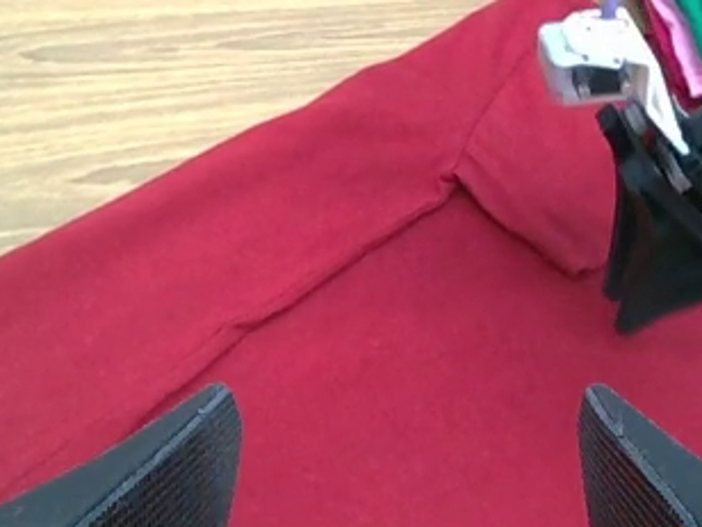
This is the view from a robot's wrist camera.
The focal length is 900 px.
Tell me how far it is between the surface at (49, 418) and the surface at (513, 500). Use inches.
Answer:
8.9 inches
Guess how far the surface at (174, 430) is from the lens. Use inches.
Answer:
4.8 inches
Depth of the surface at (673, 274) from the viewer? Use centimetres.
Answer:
45.8 centimetres
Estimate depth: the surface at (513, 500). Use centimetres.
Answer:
44.7 centimetres
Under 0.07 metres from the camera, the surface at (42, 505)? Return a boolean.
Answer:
False
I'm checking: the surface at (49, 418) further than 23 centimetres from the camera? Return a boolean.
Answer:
True
